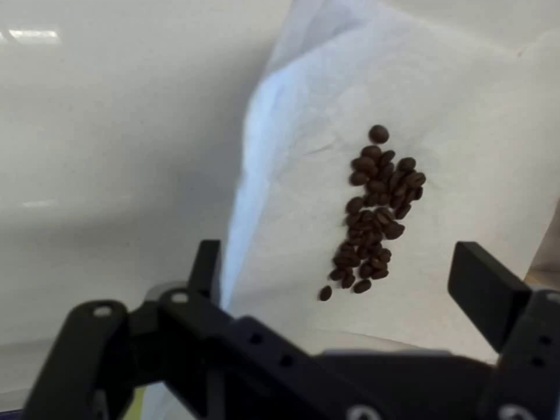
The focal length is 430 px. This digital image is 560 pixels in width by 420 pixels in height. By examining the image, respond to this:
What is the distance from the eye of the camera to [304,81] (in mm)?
187

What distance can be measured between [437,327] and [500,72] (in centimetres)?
17.4

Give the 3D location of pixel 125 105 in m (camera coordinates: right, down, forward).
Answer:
(-0.062, -0.042, 0.168)

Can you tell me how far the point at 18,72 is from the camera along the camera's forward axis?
0.149m

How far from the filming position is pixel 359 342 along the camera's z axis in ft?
0.952

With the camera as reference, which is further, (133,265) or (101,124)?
(133,265)

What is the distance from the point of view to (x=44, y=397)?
0.078m

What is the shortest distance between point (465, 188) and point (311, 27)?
13.8cm

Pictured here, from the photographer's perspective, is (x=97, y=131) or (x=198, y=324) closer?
(x=198, y=324)

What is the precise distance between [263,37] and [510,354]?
14.1cm

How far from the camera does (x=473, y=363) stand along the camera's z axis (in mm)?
96

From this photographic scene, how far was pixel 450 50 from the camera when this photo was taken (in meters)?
0.208

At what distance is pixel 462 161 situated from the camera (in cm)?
24.5

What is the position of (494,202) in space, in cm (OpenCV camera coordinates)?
(13.1, -0.4, 27.0)

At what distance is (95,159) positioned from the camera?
0.571 feet

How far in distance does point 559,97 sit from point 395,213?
4.32 inches

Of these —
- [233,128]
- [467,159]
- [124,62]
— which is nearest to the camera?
[124,62]
